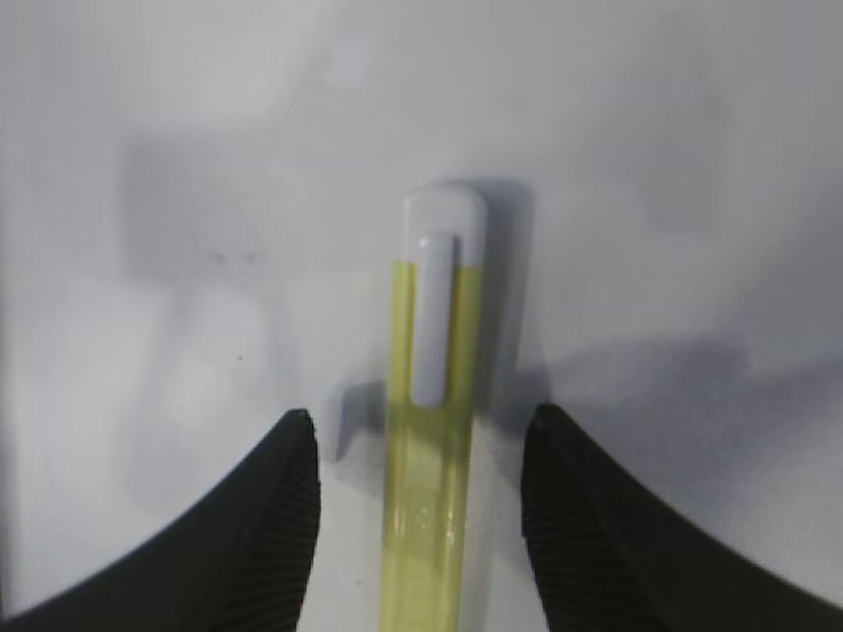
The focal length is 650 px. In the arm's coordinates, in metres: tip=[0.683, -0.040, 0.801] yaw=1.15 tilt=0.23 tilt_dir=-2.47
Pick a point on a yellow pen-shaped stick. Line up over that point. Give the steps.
Yellow pen-shaped stick: pixel (434, 436)
Where the gripper would land: (417, 425)
Gap right in the picture ~ 0.004 m
Gap up in the picture ~ 0.002 m
Picture right, in the arm's axes = (cos(yaw), sin(yaw)) = (cos(1.15), sin(1.15)) = (0.408, 0.913)
Picture up, in the arm's axes = (-sin(yaw), cos(yaw)) = (-0.913, 0.408)
Move = gap right * picture right + gap up * picture up = 0.004 * (0.408, 0.913) + 0.002 * (-0.913, 0.408) = (0.000, 0.004) m
Goal = tip + move = (0.683, -0.040) + (0.000, 0.004) = (0.683, -0.036) m
Distance to move = sqrt(0.000**2 + 0.004**2) = 0.004 m
Already lined up (within 0.02 m)? 0.004 < 0.02, so yes
